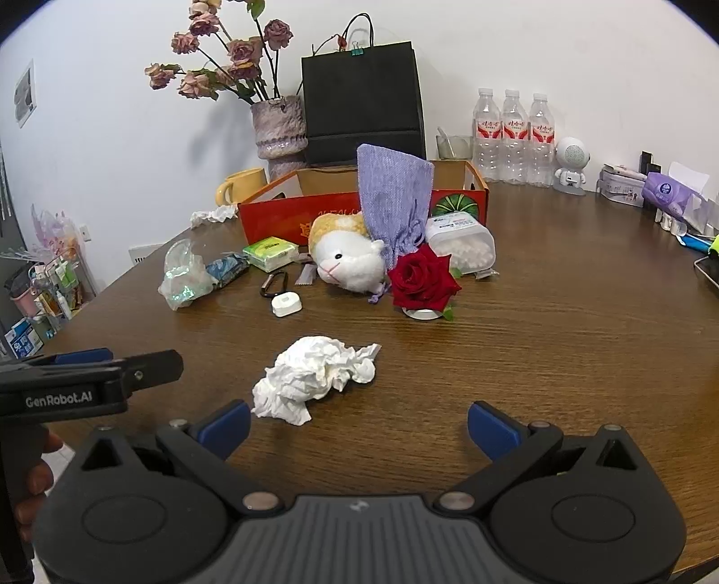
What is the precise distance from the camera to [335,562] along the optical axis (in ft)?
0.134

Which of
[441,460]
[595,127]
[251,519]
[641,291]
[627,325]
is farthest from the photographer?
[595,127]

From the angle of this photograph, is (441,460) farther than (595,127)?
No

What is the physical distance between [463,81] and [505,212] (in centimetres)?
38.7

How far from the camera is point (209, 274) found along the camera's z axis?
0.348 m

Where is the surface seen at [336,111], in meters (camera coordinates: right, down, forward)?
(-0.052, -0.462, 0.620)

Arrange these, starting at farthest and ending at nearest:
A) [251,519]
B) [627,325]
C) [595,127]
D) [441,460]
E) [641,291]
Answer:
[595,127]
[641,291]
[627,325]
[441,460]
[251,519]

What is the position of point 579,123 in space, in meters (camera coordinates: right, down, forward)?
(0.521, -0.476, 0.559)

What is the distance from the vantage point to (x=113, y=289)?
44.9 cm

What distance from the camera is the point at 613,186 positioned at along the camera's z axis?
0.556 m

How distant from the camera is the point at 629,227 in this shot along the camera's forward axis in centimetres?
43.8

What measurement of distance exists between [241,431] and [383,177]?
292 mm

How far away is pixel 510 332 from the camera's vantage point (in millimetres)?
256

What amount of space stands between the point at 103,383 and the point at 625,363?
0.344 metres

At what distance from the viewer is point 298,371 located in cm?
20.2

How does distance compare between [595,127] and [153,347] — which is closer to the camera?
[153,347]

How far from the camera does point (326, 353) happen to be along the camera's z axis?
0.205m

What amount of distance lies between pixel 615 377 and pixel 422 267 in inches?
7.13

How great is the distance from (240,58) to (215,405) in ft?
2.220

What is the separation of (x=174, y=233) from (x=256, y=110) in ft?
2.149

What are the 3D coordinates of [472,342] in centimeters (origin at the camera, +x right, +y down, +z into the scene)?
(8.7, 1.4, 25.2)

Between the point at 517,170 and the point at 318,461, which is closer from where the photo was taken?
the point at 318,461

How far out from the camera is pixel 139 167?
0.944 meters
